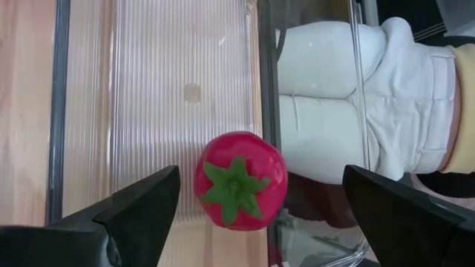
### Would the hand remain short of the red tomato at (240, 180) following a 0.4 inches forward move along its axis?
Yes.

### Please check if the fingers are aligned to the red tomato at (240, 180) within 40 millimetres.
Yes.

